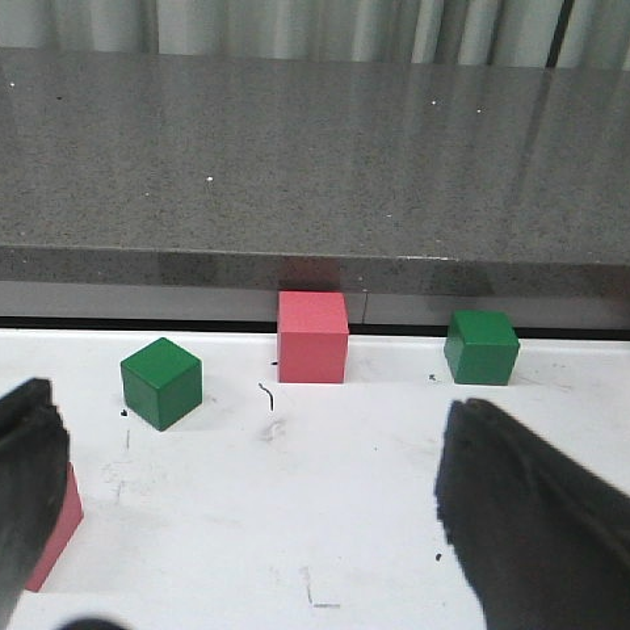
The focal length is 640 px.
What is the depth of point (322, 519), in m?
0.47
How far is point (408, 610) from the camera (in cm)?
41.2
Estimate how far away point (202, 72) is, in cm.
102.4
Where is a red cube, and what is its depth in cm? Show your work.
Location: (311, 315)
Endpoints: (313, 292), (313, 382)
Size in the image = 382 − 292 = 90 px
Actual size ≈ 8.2 cm
Distance from the camera = focal length × actual size ÷ size in the image = 640 × 8.2 ÷ 90 = 58.3 cm
